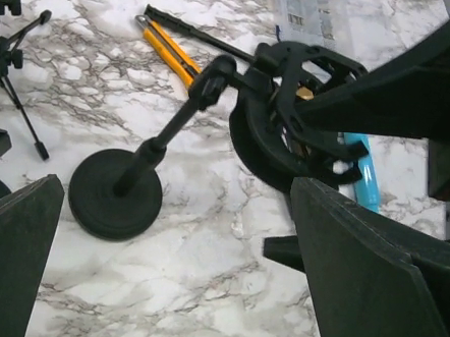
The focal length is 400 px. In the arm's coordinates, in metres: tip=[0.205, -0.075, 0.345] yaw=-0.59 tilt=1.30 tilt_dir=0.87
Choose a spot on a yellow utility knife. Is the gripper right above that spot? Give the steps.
Yellow utility knife: at (169, 51)
Spot straight below the gripper: (78, 265)
Error right in the picture: about 0.092 m
Error up in the picture: about 0.290 m
Picture right, in the arm's axes = (cos(yaw), sin(yaw)) = (cos(-0.59), sin(-0.59)) = (0.831, -0.556)
Picture up, in the arm's axes = (-sin(yaw), cos(yaw)) = (0.556, 0.831)
Move = error right * picture right + error up * picture up = 0.092 * (0.831, -0.556) + 0.290 * (0.556, 0.831) = (0.238, 0.190) m
Goal = tip + move = (0.205, -0.075) + (0.238, 0.190) = (0.443, 0.115) m
Distance to move = sqrt(0.238^2 + 0.190^2) = 0.305 m
Lined up (within 0.02 m)? 0.305 >= 0.02, so no
